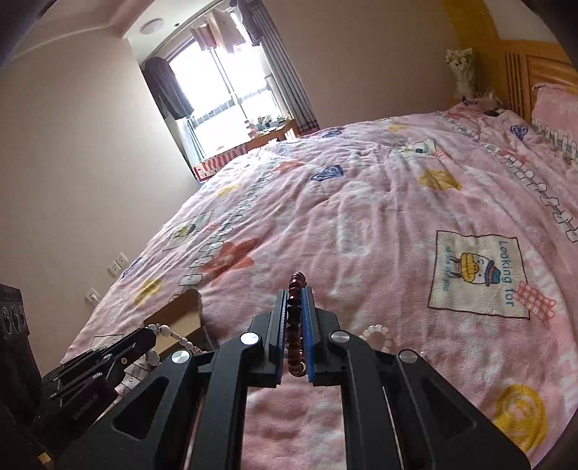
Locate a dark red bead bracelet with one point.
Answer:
[294,325]

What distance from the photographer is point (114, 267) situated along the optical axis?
4.284 ft

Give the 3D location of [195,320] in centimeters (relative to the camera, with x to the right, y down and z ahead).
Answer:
(-18.9, 16.1, 38.7)

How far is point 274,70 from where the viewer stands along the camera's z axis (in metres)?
1.913

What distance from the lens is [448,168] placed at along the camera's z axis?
1.671 feet

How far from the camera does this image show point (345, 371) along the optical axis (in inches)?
2.64

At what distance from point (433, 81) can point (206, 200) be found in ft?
6.148

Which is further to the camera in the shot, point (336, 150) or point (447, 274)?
point (336, 150)

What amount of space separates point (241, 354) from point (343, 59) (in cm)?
200.7

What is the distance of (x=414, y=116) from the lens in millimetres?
965

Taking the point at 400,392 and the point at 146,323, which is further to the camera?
the point at 146,323

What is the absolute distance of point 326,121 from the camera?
5.758ft

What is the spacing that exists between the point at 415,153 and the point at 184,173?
2140 millimetres

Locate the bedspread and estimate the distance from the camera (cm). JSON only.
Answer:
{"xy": [379, 217], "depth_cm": 45.5}

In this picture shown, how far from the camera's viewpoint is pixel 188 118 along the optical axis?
2.644 meters

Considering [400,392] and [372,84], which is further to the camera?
[372,84]

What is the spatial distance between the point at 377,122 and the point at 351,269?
1.052 meters

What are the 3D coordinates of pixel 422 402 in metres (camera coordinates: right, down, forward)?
(0.040, 0.050, 0.045)

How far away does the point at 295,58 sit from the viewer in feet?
4.702
